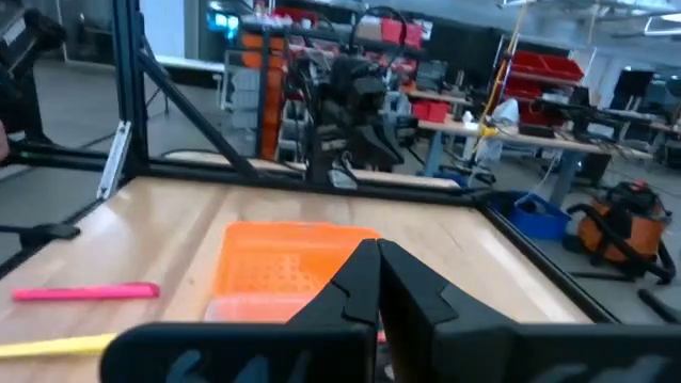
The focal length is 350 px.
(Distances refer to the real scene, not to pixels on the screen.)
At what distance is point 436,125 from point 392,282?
237.8 centimetres

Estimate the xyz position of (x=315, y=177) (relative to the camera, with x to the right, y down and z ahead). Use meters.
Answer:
(-0.053, -0.029, 0.733)

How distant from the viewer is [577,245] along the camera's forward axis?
2440 mm

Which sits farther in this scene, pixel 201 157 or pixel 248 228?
pixel 201 157

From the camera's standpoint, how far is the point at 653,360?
3.5 centimetres

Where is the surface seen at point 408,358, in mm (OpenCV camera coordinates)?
(14, 35, 71)

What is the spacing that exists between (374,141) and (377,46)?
180.7cm

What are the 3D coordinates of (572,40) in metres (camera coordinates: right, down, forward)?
(3.040, -1.985, 4.456)

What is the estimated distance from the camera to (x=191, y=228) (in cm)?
53.5

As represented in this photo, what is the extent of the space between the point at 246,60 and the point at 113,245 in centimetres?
235.5

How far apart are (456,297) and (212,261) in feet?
1.483

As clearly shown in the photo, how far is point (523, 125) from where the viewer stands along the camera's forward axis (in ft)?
8.996

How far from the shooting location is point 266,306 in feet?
1.225

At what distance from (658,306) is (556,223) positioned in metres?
0.738

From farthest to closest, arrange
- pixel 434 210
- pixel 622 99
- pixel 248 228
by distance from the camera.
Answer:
pixel 622 99, pixel 434 210, pixel 248 228

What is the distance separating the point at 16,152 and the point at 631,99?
4.866 m

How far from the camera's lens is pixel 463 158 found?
11.540 feet

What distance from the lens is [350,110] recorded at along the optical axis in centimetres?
52.6

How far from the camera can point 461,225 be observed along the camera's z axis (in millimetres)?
688

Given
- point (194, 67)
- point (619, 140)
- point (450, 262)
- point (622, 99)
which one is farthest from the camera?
point (194, 67)

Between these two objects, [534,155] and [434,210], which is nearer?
[434,210]

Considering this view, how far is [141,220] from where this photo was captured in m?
0.536

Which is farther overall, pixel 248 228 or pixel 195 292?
pixel 248 228
